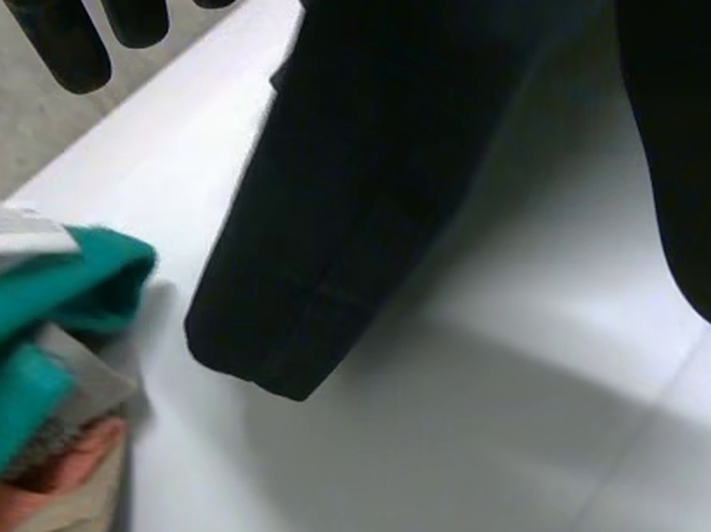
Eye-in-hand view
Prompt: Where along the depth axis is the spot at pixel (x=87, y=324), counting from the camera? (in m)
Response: 0.230 metres.

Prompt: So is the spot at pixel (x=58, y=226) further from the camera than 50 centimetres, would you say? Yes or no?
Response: No.

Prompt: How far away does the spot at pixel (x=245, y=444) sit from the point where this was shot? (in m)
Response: 0.200 metres.

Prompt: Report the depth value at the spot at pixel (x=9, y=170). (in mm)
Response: 551 millimetres.

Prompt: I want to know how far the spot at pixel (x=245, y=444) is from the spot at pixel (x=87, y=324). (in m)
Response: 0.074 metres.

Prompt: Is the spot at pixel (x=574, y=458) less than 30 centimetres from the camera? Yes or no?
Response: Yes.

